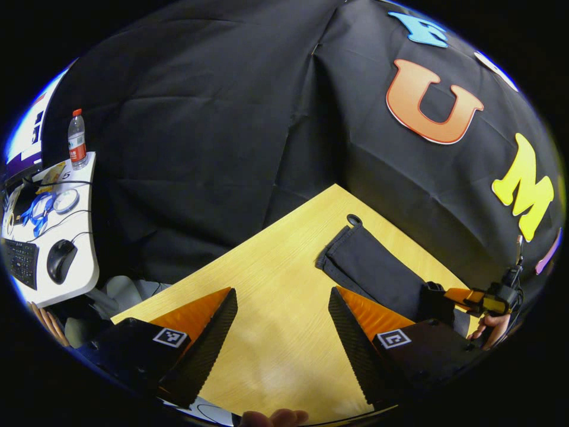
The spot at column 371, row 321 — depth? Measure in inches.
The spot at column 371, row 321 sits about 3.4 in away.
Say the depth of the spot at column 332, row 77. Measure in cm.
It's about 45.6 cm away.
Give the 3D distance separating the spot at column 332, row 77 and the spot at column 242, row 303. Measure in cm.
Around 72.9 cm, point to point.
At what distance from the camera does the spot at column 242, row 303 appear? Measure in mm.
That's 259 mm.
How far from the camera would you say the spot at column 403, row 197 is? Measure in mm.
It's roughly 514 mm from the lens.
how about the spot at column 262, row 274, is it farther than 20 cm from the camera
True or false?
True.
